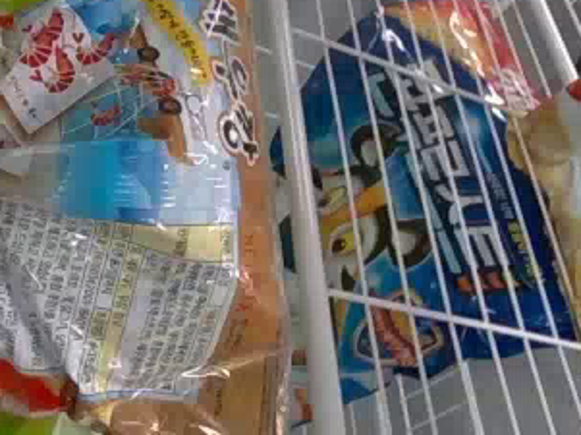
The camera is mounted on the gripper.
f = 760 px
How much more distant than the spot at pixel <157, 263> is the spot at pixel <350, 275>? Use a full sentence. Depth-wise, the spot at pixel <350, 275> exceeds the spot at pixel <157, 263> by 33.3 centimetres.
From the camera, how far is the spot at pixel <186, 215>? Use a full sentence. The estimated depth of the spot at pixel <186, 215> from the camera is 18.7 centimetres.
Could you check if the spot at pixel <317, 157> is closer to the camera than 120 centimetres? Yep.
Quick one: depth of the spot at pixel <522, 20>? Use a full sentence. In this image, the depth of the spot at pixel <522, 20> is roughly 59.4 centimetres.
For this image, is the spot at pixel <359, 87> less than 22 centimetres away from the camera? Nope.
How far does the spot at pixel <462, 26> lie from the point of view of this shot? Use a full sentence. The estimated depth of the spot at pixel <462, 26> from the camera is 56.0 centimetres.
